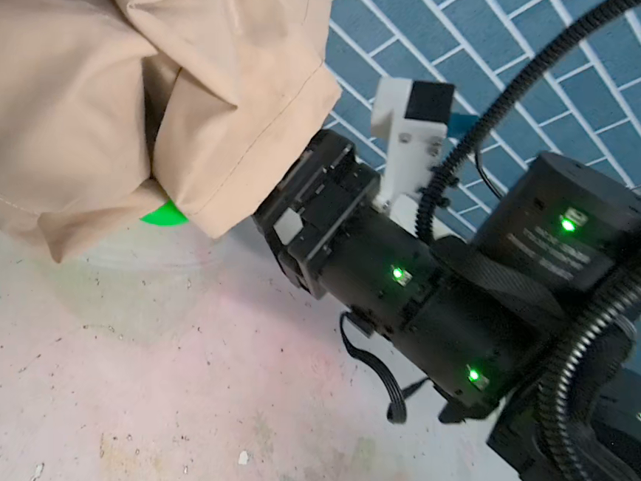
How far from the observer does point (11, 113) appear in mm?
149

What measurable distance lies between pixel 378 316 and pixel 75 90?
0.188 meters

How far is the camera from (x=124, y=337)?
34.7cm

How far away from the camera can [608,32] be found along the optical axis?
66.2cm

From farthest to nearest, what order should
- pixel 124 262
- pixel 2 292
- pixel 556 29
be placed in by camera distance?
pixel 556 29
pixel 124 262
pixel 2 292

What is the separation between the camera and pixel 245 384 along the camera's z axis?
438 millimetres

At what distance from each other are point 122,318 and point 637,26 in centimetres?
62.5

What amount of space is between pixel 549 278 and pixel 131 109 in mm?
182

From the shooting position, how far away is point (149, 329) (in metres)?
0.368

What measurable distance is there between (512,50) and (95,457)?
612 millimetres

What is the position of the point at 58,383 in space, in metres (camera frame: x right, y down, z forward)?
(-0.169, 0.089, 0.294)

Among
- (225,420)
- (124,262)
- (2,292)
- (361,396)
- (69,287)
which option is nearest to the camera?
(2,292)

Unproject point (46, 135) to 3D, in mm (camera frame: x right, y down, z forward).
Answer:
(-95, -34, 154)

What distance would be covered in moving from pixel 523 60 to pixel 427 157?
44.1 cm

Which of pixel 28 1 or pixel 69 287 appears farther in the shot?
pixel 69 287

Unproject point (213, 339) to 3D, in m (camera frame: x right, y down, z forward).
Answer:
(-0.093, 0.081, 0.420)

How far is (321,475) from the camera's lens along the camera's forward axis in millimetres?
485

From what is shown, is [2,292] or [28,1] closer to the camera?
[28,1]

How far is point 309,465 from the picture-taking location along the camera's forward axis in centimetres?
47.5

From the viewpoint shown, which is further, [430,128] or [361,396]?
[361,396]

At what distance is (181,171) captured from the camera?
20.4 centimetres

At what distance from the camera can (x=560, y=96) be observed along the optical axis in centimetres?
74.2

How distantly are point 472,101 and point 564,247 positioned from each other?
532 millimetres
